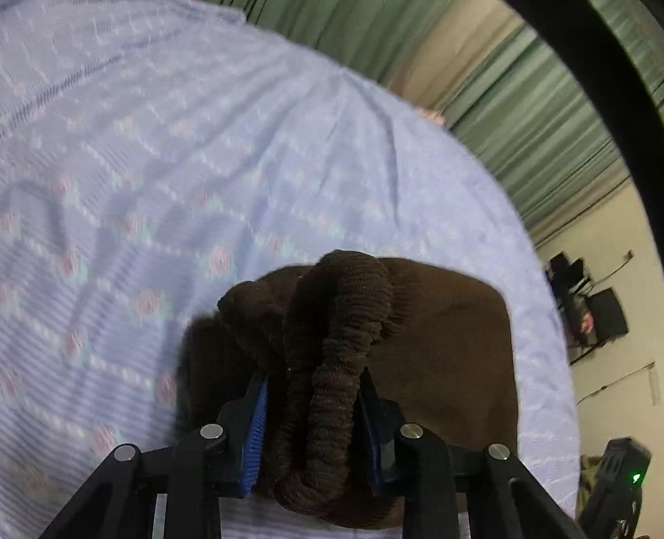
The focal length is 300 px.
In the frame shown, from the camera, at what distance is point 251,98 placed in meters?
0.386

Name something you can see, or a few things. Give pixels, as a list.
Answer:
- brown pants (449, 359)

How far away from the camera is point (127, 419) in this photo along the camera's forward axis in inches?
5.20

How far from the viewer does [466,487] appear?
5.9 centimetres

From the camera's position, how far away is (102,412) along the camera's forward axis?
12.5 centimetres

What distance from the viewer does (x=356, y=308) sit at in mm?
98

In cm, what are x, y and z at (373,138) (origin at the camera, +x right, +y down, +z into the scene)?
(8.1, -24.8, 51.7)

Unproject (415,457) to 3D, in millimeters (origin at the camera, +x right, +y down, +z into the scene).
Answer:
(22, 47, 62)

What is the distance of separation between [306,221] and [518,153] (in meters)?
2.151

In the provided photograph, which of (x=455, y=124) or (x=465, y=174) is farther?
(x=455, y=124)

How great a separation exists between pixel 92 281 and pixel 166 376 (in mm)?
88

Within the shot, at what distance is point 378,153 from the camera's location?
0.482 m

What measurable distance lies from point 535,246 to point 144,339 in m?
2.898

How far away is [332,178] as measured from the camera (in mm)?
358

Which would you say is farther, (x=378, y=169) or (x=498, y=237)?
(x=498, y=237)

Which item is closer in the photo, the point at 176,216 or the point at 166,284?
the point at 166,284

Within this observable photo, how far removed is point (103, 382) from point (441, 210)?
53.7 cm

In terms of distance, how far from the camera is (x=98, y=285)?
6.28 inches
